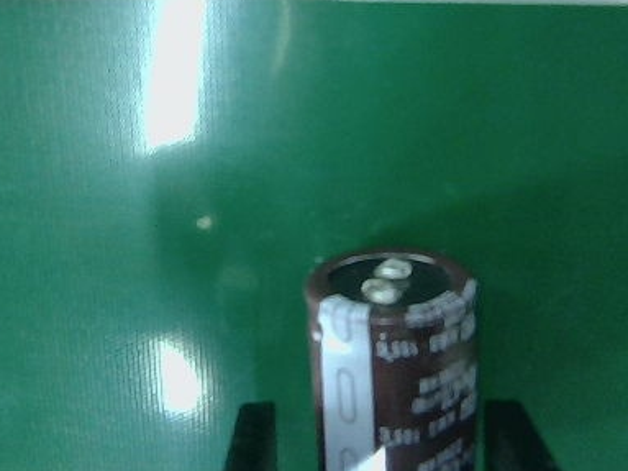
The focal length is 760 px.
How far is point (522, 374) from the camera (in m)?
0.162
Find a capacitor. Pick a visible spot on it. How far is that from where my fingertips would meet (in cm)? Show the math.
Where the fingertips would meet: at (377, 447), depth ≈ 16.0 cm
Capacitor: at (389, 310), depth ≈ 12.8 cm
Forward = object depth − fingertip depth = 12.8 − 16.0 = -3.2 cm
Right of the fingertips ≈ 0.0 cm
Down from the fingertips ≈ -3.5 cm
Distance = √(forward² + right² + down²) = √((-3.2)² + 0.0² + (-3.5)²) = 4.7 cm
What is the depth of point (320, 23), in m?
0.141
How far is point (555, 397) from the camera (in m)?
0.164
